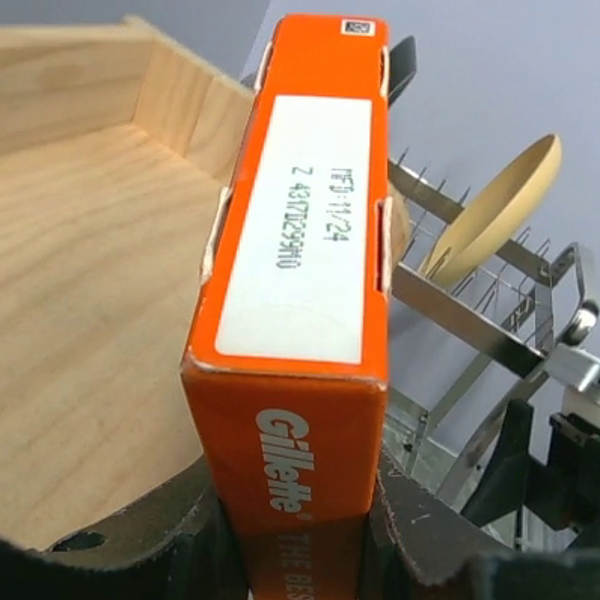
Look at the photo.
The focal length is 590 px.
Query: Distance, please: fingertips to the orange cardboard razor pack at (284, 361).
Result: Around 3.2 inches to the orange cardboard razor pack at (284, 361).
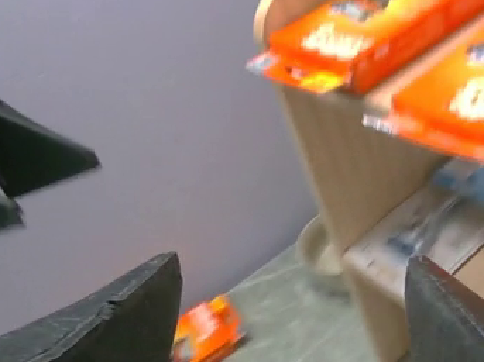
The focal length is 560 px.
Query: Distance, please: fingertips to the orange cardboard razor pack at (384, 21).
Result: Around 10.9 inches to the orange cardboard razor pack at (384, 21).
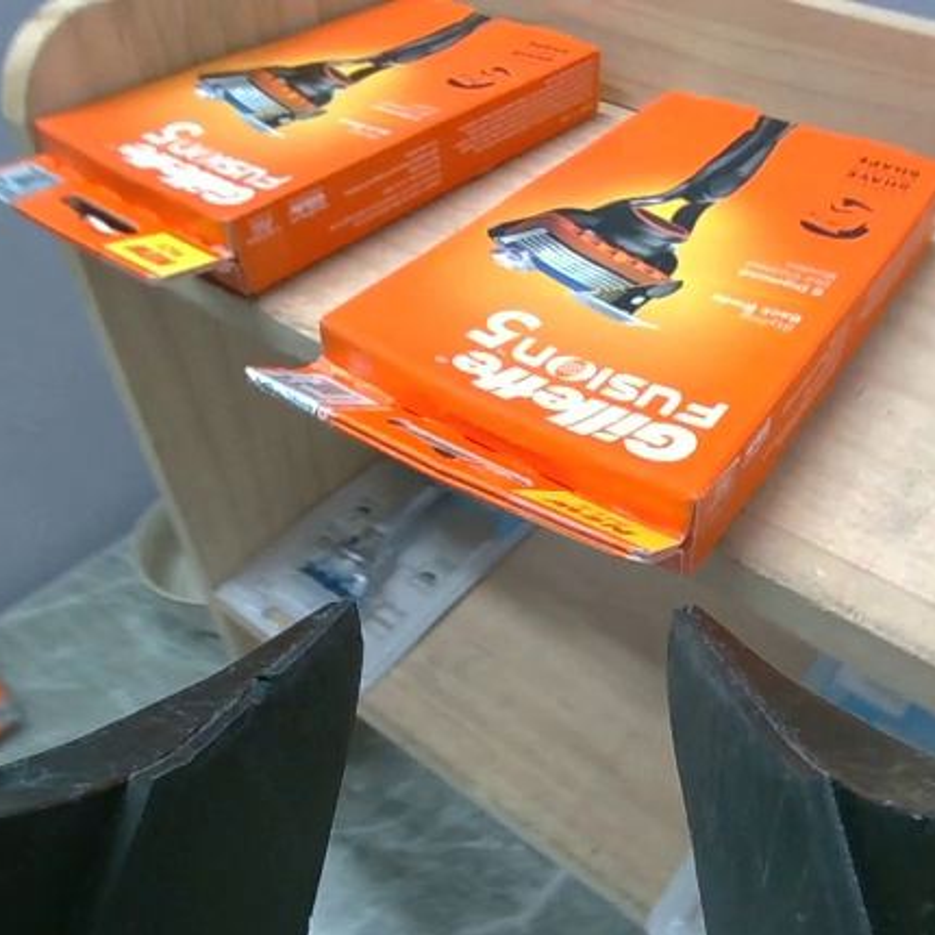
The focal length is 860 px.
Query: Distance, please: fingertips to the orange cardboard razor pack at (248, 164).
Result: Around 7.3 inches to the orange cardboard razor pack at (248, 164).
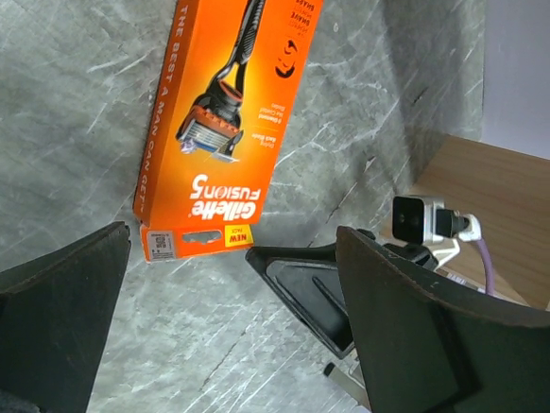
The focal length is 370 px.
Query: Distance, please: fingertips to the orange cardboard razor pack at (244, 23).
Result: Around 5.5 inches to the orange cardboard razor pack at (244, 23).
